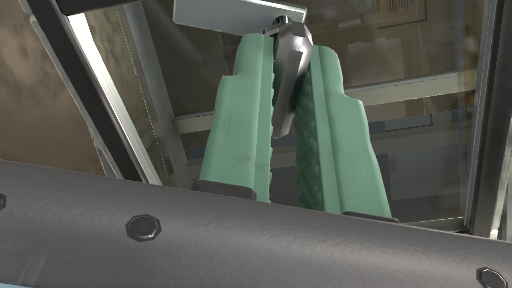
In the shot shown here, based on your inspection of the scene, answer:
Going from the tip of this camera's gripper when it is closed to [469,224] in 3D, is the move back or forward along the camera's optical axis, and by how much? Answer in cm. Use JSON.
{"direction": "forward", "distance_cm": 6.1}

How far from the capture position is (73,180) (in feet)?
0.212

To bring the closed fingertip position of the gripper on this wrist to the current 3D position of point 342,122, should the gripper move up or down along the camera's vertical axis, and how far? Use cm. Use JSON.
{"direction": "down", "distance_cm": 2.1}

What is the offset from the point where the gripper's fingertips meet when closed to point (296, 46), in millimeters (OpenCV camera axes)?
(2, -2, -23)

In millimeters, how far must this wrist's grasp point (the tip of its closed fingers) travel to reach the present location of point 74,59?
76

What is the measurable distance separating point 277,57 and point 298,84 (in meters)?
0.011

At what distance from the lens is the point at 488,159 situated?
7.15 inches

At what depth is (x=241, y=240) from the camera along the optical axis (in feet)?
0.203

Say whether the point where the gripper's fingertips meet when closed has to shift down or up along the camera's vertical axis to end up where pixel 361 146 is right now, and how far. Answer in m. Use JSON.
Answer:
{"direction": "down", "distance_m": 0.027}

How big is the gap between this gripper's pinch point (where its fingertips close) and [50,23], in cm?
8.1

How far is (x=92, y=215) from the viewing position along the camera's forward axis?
60mm

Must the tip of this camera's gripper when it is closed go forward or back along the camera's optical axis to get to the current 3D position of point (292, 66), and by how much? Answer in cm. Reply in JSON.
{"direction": "back", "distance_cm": 2.0}

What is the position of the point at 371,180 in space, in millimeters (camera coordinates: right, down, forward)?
(25, 8, 96)

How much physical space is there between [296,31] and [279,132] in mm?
34

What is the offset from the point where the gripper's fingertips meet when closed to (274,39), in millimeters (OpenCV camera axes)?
(-3, -10, 2)

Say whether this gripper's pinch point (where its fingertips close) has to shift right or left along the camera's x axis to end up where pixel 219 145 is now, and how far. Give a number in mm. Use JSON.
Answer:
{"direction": "left", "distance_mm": 17}

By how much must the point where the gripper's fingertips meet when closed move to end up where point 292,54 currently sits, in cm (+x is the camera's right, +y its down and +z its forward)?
(0.1, 0.0, -2.2)

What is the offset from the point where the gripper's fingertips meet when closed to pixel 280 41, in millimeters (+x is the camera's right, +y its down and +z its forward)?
(-2, -4, -21)

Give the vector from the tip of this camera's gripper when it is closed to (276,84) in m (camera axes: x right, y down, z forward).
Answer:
(-0.003, 0.008, -0.014)
